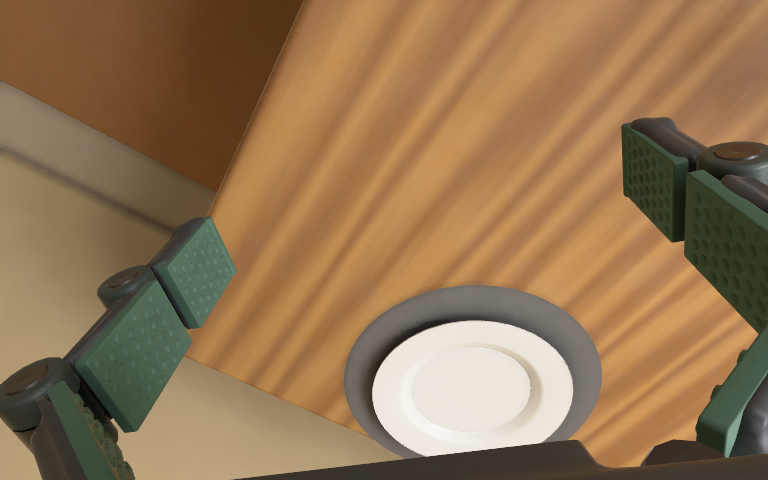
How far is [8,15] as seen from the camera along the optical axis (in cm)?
118.0

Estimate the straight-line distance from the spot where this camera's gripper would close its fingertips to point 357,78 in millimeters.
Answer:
338

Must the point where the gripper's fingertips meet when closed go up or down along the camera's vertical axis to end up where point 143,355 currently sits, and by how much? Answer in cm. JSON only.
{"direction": "down", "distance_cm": 4.3}

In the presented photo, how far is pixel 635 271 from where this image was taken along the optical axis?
0.561 metres

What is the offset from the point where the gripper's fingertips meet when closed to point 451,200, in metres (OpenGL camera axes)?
(0.064, 0.030, -0.361)

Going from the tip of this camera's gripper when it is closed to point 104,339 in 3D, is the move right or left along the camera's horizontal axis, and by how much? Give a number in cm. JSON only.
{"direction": "left", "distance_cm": 7.6}

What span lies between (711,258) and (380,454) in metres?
1.249

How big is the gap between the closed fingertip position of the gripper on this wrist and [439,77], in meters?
0.334

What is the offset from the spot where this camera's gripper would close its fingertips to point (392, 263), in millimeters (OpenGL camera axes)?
(1, -39, -405)

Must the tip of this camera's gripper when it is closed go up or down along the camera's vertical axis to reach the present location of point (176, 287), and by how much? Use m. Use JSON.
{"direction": "down", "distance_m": 0.027}

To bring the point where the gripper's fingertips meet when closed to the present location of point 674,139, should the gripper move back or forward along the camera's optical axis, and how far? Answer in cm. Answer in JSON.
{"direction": "back", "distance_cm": 3.8}

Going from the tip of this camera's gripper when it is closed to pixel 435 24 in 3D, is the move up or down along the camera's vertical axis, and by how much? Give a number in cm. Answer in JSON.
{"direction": "up", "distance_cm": 18.2}

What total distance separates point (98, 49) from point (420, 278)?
3.585 ft

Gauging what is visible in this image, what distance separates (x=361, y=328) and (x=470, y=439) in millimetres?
238

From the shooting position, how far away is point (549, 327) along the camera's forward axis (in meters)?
0.605

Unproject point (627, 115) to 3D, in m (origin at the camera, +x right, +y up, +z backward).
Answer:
(0.234, 0.120, -0.476)

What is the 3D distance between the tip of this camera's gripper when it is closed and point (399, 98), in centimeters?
33.6

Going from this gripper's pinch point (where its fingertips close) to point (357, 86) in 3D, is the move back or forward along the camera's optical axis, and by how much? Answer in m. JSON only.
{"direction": "forward", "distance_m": 0.308}

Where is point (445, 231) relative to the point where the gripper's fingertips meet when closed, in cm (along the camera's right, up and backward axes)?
(6.0, -0.3, -38.0)

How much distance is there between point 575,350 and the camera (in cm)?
62.0
